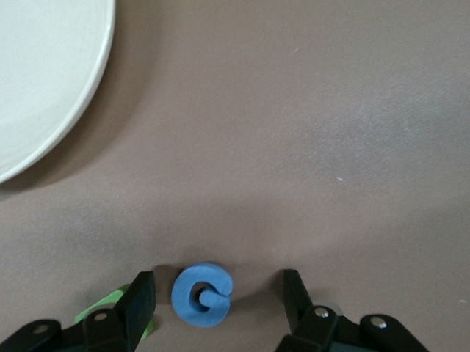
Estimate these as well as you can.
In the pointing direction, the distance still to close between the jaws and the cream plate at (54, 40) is 0.013 m.
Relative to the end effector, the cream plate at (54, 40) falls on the left.
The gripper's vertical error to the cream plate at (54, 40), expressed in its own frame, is 0.137 m up.
